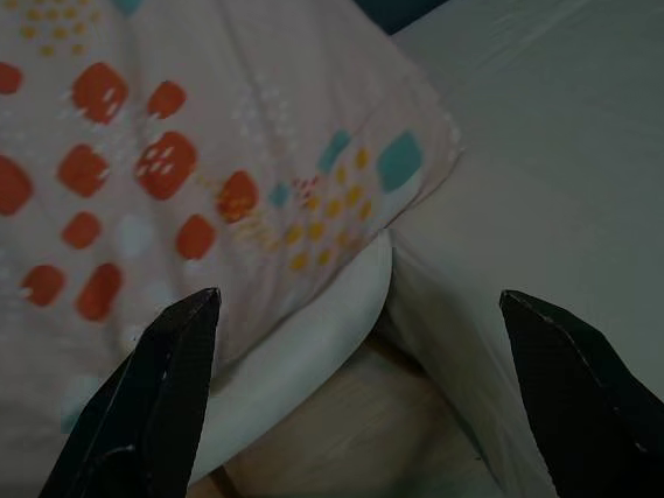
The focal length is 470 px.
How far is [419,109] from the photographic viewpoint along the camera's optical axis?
42.3 cm

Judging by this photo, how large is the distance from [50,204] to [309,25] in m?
0.222

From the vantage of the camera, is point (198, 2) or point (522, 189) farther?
point (522, 189)

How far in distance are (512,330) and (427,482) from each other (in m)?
0.800

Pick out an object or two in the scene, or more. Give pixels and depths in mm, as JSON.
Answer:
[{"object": "chair seat", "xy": [310, 342], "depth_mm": 462}]

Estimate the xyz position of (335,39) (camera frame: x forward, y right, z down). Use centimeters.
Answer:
(36.7, 0.3, -16.4)

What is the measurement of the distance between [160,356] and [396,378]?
2.766 ft

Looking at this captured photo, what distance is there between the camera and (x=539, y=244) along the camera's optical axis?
407 mm

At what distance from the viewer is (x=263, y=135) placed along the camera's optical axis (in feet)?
1.084

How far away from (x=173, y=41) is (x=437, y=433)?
2.462 feet

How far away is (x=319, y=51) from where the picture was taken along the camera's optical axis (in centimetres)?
35.6

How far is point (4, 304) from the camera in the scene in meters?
0.277

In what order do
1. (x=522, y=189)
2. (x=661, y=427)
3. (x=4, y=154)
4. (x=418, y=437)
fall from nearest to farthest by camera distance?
(x=661, y=427) → (x=4, y=154) → (x=522, y=189) → (x=418, y=437)

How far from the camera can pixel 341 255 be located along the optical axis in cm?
41.8

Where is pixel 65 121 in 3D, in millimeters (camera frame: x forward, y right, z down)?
(285, -163, -78)

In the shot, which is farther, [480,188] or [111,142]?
[480,188]

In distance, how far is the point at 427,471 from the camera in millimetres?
812

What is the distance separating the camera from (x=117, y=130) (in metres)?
0.295
